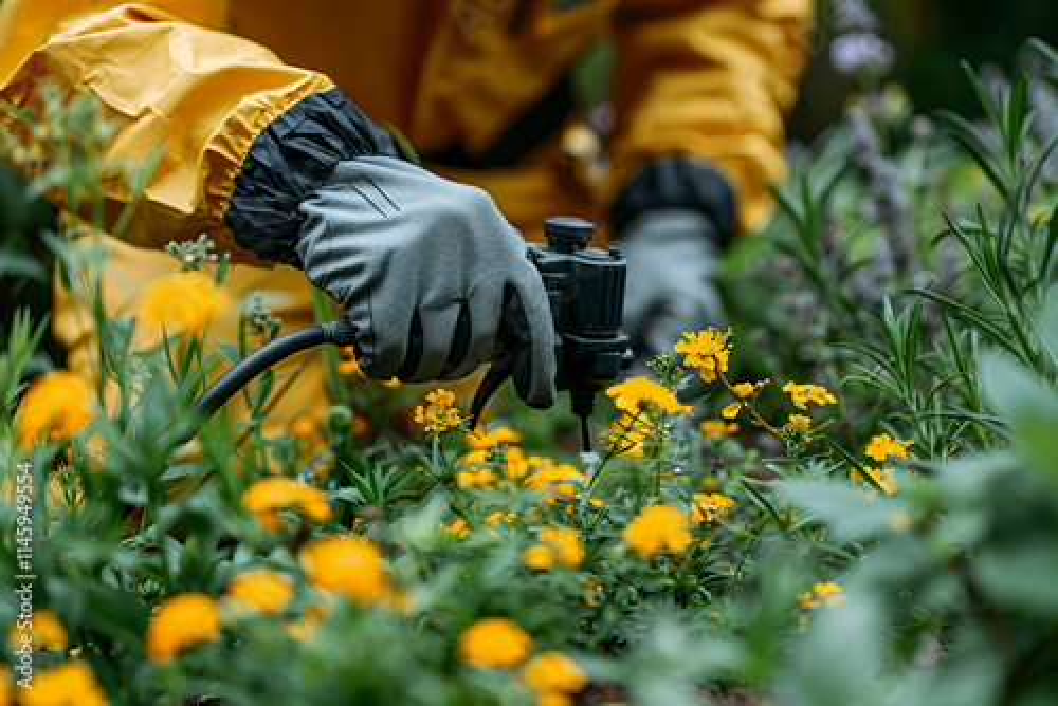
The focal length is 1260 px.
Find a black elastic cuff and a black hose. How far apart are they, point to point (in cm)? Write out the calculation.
Black elastic cuff: at (297, 170), depth ~ 67.2 cm
Black hose: at (259, 366), depth ~ 56.6 cm
Offset across the image ~ 10.3 cm
Depth offset = 67.2 - 56.6 = 10.6 cm
Straight-line distance = sqrt(offset across the image**2 + depth offset**2) = sqrt(10.3**2 + 10.6**2) = 14.8 cm
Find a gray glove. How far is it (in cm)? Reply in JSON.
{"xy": [428, 275], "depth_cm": 62.5}
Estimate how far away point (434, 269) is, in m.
0.626
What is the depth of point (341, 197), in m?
0.660
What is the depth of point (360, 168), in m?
0.668
